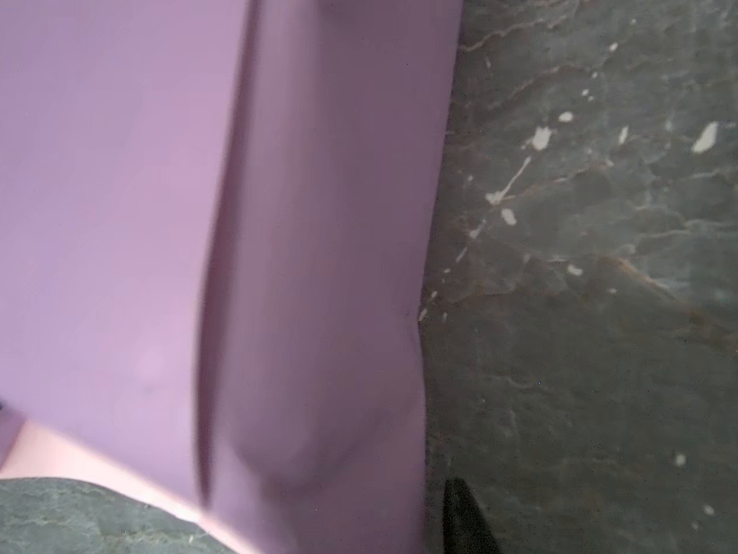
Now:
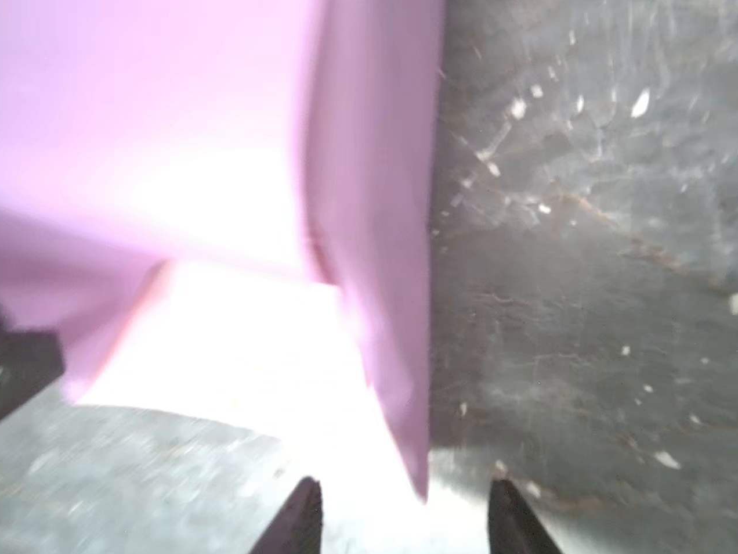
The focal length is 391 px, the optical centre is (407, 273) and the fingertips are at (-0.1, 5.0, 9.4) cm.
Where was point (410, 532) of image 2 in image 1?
out of view
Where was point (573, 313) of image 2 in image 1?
[611, 407]
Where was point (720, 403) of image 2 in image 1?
out of view
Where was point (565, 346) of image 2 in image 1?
[600, 449]
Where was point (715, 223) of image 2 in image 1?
out of view
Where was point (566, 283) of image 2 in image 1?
[602, 368]
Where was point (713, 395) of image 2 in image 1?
out of view
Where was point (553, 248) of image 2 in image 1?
[585, 323]
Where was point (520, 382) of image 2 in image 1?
[542, 490]
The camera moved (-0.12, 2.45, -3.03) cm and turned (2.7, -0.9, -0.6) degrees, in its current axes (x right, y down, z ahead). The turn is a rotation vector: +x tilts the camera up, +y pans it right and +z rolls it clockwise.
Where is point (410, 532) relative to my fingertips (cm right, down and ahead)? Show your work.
In image 1: out of view, so can't triangulate
Depth by eye ≈ 13.8 cm
Right of the camera ≈ 0.1 cm
Down from the camera ≈ 8.6 cm
Offset = (right, down, depth) − fingertips = (0.1, 8.6, 13.8) − (-0.1, 5.0, 9.4) = (0.2, 3.6, 4.4) cm
Between the fingers? no
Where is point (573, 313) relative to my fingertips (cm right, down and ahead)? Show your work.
In image 1: (611, 407)
Lens distortion: small
Without the rotation = (611, 407) rotated by (-2.7, 0.9, 0.6) degrees = (621, 431)
Shift in y = 431 − 313 = 118 px
Pixels from centre = 431 − 273 = 158 px
Depth = (focal length × move down − pixels from centre × move ahead) ÷ shift = (391 × 2.45 − 158 × (-3.03)) ÷ 118 = (957.95 − (-478.74)) ÷ 118 = 1436.69 ÷ 118 = 12.2 cm
Right of the camera = (x − centre x) × depth ÷ focal length = (573 − 407) × 12.2 ÷ 391 = 5.2 cm
Down from the camera = (y − centre y) × depth ÷ focal length = (313 − 273) × 12.2 ÷ 391 = 1.2 cm
Offset = (right, down, depth) − fingertips = (5.2, 1.2, 12.2) − (-0.1, 5.0, 9.4) = (5.3, -3.8, 2.8) cm
Between the fingers? no
